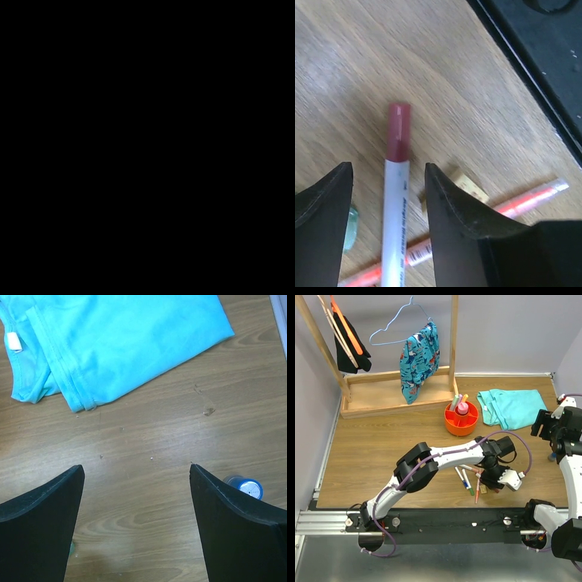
end effector lateral offset to the orange pen near (x=525, y=200) = right by 7.9cm
the tan eraser near (x=469, y=185) L/R = right
